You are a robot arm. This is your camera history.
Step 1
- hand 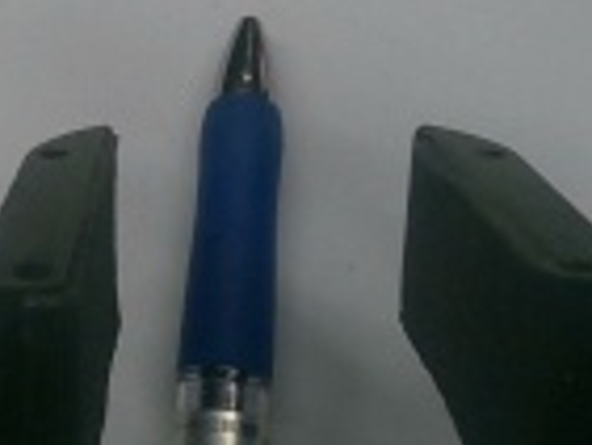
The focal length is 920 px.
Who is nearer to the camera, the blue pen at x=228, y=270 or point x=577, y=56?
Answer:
blue pen at x=228, y=270
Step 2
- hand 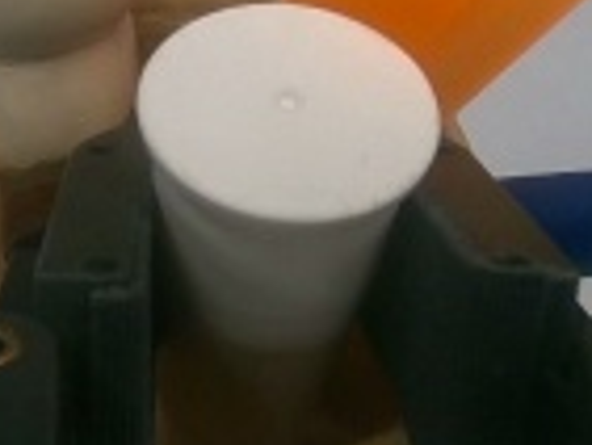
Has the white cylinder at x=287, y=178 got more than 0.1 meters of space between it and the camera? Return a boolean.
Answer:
false
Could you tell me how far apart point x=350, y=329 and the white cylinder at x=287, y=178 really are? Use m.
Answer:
0.023
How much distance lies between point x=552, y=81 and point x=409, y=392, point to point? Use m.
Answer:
0.182
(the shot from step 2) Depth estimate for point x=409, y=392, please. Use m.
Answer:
0.084
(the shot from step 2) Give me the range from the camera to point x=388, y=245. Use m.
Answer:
0.086
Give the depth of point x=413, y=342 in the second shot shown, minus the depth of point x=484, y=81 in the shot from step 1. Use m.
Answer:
-0.062
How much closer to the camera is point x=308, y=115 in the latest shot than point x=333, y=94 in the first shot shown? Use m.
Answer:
0.060
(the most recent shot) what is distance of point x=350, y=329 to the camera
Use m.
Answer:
0.094
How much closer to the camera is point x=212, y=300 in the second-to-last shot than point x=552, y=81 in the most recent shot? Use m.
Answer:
0.133
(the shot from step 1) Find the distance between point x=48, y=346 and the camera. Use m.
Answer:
0.068
